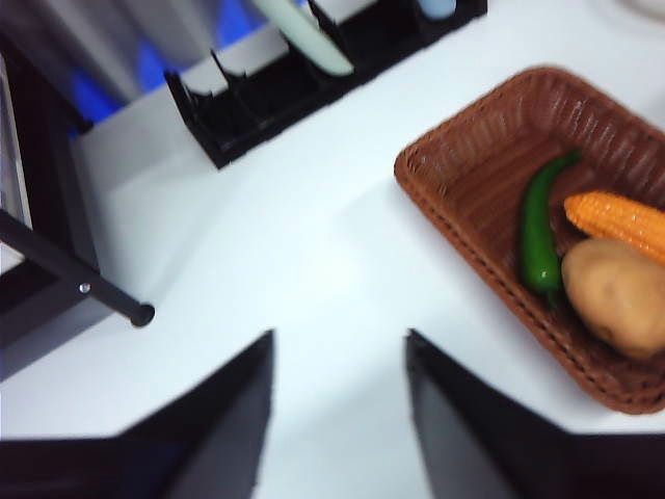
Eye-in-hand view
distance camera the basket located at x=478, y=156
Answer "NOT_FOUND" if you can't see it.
around 19.8 inches
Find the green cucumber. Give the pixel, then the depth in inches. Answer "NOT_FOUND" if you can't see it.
x=540, y=230, 16.7 inches
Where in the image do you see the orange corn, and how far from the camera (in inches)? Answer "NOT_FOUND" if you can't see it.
x=623, y=220, 15.6 inches
